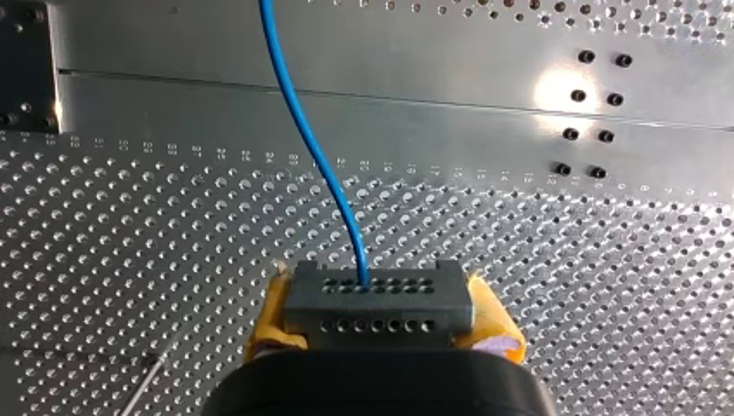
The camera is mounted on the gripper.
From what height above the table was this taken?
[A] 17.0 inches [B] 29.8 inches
[A] 17.0 inches

